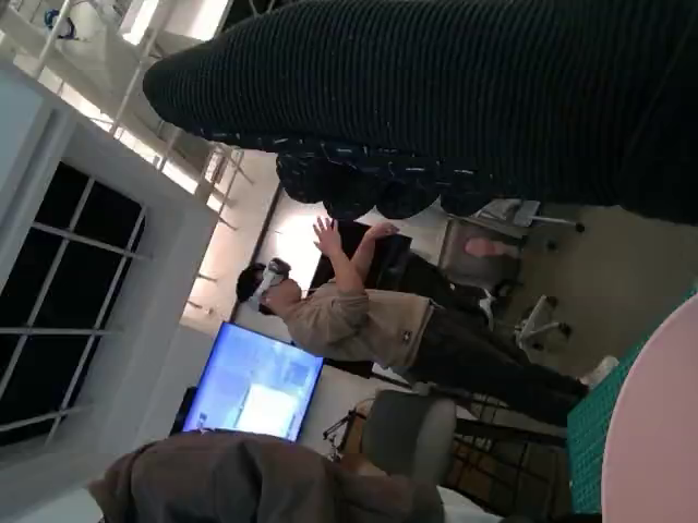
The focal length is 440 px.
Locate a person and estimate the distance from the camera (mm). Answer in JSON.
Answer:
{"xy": [371, 320], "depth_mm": 1417}

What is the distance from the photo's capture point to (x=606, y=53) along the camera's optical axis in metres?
0.062

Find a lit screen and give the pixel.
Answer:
(256, 386)

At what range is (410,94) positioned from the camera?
0.074 m

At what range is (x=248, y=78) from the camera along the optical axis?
0.271ft

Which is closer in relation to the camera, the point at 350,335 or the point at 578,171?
the point at 578,171

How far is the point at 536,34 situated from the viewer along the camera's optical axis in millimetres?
65

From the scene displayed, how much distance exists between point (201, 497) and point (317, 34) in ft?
2.408

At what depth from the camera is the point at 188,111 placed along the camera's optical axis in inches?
3.52

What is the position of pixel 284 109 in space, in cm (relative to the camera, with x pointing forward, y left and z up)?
(8.3, 1.2, 2.8)

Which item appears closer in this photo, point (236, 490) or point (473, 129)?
point (473, 129)

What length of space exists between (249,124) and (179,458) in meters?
0.735

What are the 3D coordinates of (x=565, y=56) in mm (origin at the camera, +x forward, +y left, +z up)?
(64, -32, 30)

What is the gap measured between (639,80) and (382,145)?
39 millimetres

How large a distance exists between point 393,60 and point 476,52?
13 mm

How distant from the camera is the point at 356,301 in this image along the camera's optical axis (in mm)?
1389

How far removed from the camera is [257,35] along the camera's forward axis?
3.27 inches

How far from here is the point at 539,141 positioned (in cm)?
6.9

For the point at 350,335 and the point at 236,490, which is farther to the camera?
the point at 350,335
